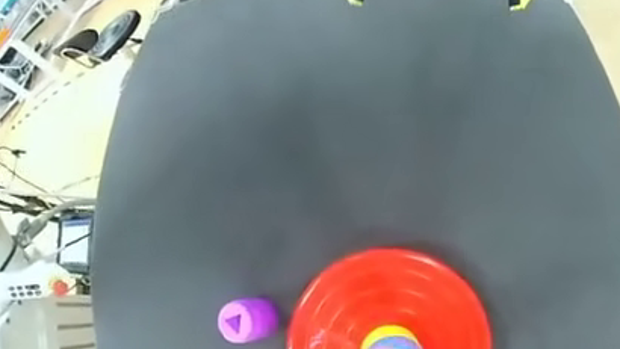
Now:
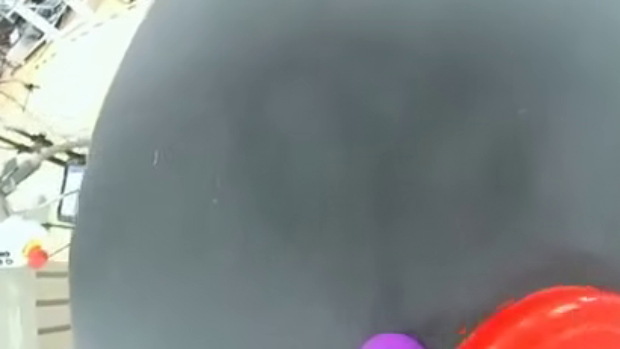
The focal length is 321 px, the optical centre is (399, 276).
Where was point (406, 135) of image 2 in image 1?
[266, 183]
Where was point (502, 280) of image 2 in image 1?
[324, 254]
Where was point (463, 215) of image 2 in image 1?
[298, 221]
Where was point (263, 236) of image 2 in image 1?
[203, 250]
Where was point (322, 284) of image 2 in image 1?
[232, 271]
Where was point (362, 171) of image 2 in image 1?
[245, 208]
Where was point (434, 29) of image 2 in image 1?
[283, 109]
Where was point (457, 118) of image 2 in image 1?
[293, 166]
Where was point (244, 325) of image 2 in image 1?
[197, 299]
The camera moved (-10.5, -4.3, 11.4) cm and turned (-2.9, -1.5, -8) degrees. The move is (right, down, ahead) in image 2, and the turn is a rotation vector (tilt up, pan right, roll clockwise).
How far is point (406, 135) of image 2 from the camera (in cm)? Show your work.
Match in image 1: (266, 183)
Lens distortion: too large to triangulate
Depth by eye: about 15.2 cm
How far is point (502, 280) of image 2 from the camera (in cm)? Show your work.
Match in image 1: (324, 254)
Lens distortion: small
Without the rotation = (324, 254) rotated by (2.9, 1.5, 8) degrees = (337, 228)
Shift in x = 337 - 502 = -165 px
Pixels from centre = 337 - 399 = -62 px
Depth = (focal length * move right - pixels from centre * move ahead) / shift = (321 * (-10.5) - (-62) * 11.4) / (-165) = (-3370.5 - (-706.8)) / (-165) = -2663.7 / (-165) = 16.1 cm
